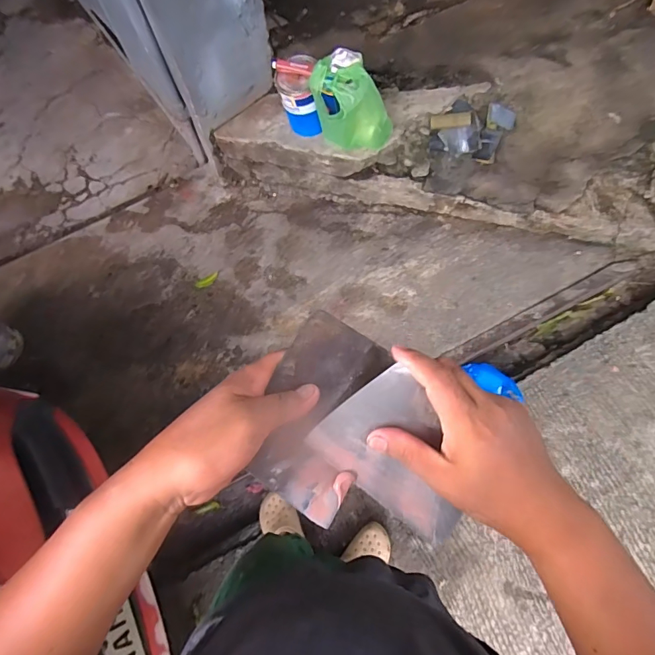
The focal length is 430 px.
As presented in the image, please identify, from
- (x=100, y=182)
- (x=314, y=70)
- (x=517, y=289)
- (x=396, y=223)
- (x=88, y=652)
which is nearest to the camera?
(x=88, y=652)

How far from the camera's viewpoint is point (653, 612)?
281 mm

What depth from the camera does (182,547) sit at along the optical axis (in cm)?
138.9

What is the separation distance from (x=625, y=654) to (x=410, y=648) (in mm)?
136

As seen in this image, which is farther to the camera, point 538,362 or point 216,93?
point 216,93

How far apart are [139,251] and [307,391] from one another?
1847mm

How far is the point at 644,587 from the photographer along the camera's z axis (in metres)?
0.287

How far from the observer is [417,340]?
1.517 meters

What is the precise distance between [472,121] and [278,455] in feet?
5.447

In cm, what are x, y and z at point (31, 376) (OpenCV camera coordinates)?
(-121.5, 20.2, 177.9)

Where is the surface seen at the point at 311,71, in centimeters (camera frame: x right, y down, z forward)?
(-5.5, -86.3, 146.0)

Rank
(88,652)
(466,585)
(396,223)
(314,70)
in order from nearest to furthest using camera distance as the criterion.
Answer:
(88,652) → (466,585) → (314,70) → (396,223)

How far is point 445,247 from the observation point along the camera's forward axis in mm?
1676

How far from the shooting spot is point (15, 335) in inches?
68.95

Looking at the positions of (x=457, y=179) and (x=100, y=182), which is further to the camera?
(x=100, y=182)

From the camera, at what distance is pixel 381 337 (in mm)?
1649

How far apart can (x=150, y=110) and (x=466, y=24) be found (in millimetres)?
1665

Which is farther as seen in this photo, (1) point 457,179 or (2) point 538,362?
(1) point 457,179

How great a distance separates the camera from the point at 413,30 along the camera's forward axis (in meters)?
1.768

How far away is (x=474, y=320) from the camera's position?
1475mm

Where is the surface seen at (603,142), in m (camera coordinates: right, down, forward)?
(1.041, -0.698, 1.638)

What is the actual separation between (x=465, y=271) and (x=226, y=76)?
3.741ft

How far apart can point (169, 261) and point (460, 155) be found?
49.76 inches
